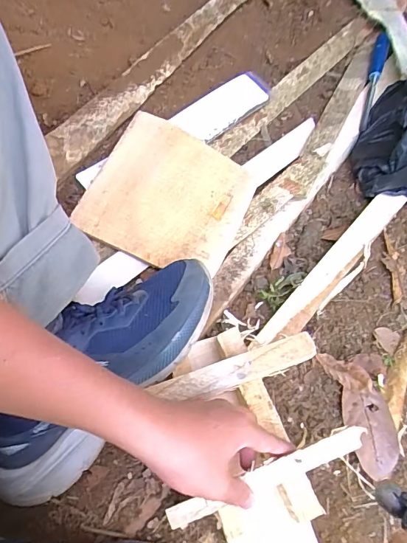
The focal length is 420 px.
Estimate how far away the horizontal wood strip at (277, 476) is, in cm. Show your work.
Edge pixels: (168, 522), (365, 432)
Real size ≈ 20.0 cm
Size in the image = √((365 − 168)² + (522 − 432)²) = 217 px
Distance from the camera = focal length × real size ÷ size in the image = 420 × 20.0 ÷ 217 = 38.7 cm
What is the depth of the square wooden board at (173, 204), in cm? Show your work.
Edge pixels: (103, 166), (233, 241)
Real size ≈ 20.1 cm
Size in the image = √((233 − 103)² + (241 − 166)²) = 150 px
Distance from the camera = focal length × real size ÷ size in the image = 420 × 20.1 ÷ 150 = 56.3 cm
